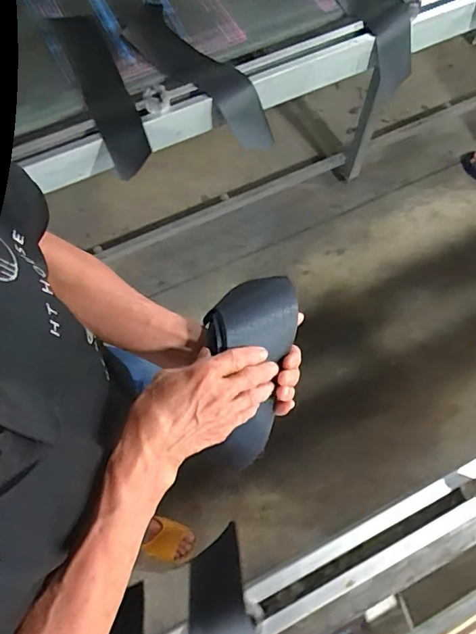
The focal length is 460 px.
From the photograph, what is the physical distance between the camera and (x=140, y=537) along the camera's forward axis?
36.2 centimetres

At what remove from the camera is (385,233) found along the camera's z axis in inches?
58.44

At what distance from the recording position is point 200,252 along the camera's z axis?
58.62 inches

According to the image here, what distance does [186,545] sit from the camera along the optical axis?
3.741 ft

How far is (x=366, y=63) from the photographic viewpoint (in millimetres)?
840

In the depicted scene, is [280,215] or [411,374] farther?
[280,215]

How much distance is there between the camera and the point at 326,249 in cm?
149.1

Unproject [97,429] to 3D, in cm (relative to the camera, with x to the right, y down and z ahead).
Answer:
(-11.1, 8.9, 36.4)

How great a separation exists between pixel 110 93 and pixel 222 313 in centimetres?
56.2

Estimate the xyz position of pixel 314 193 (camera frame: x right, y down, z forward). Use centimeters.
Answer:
(25.0, -40.6, 152.0)

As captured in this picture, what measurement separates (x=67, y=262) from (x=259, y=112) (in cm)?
50.0

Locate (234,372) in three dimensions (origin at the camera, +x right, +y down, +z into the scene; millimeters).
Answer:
(-3, 49, 414)

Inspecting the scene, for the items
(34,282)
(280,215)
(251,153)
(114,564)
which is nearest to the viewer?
(34,282)

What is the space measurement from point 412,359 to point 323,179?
0.646m

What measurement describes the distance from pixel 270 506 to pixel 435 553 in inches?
29.39

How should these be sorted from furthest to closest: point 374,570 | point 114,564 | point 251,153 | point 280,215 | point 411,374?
point 251,153
point 280,215
point 411,374
point 374,570
point 114,564

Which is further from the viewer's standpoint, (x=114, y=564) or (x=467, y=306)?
(x=467, y=306)

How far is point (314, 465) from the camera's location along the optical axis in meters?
1.251

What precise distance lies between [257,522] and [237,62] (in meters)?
1.043

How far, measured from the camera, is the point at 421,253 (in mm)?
1432

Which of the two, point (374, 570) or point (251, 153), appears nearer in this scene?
point (374, 570)

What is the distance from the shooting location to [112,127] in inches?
30.60

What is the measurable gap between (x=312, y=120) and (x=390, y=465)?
1.177m
